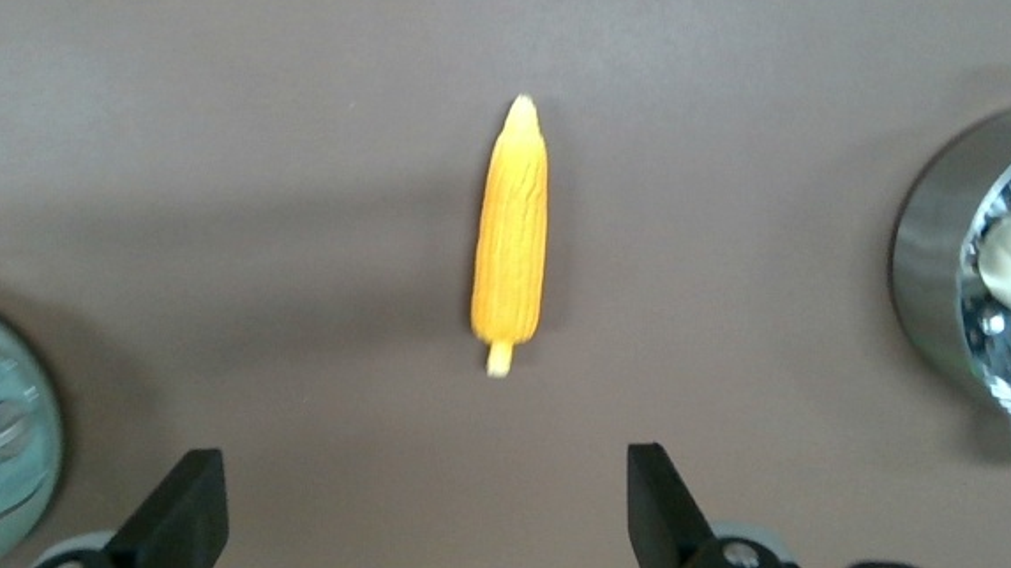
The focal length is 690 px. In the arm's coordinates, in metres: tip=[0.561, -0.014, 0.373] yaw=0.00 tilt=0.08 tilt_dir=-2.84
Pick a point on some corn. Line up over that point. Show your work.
Corn: at (514, 210)
Spot straight below the gripper: (488, 223)
Gap right in the image: about 0.019 m
Gap up in the image: about 0.010 m
Image right, in the arm's axes = (cos(yaw), sin(yaw)) = (cos(0.00), sin(0.00)) = (1.000, 0.000)
Image up, in the arm's axes = (-sin(yaw), cos(yaw)) = (0.000, 1.000)
Move = gap right * image right + gap up * image up = 0.019 * (1.000, 0.000) + 0.010 * (0.000, 1.000) = (0.019, 0.010) m
Goal = tip + move = (0.561, -0.014) + (0.019, 0.010) = (0.580, -0.004) m
Distance to move = sqrt(0.019^2 + 0.010^2) = 0.021 m
Lined up to begin with (within 0.02 m)? 0.021 >= 0.02, so no
